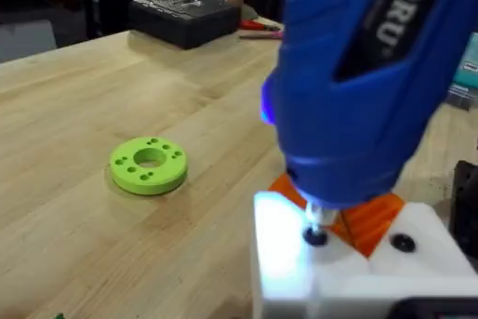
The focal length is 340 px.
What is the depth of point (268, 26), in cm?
93.0
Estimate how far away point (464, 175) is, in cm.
48.2
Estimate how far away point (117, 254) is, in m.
0.315
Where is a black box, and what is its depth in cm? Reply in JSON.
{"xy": [187, 19], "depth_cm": 69.3}
